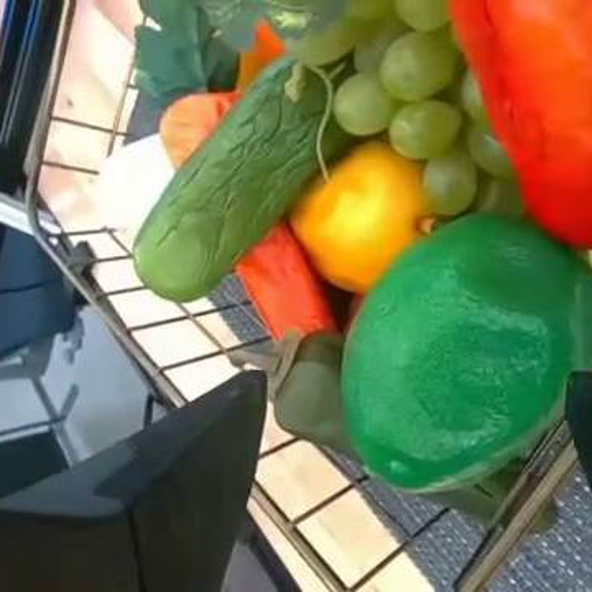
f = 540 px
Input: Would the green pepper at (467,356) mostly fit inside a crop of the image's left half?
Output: no
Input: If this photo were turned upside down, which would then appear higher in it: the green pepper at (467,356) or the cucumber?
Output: the green pepper
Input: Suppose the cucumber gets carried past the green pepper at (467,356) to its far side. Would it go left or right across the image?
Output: right
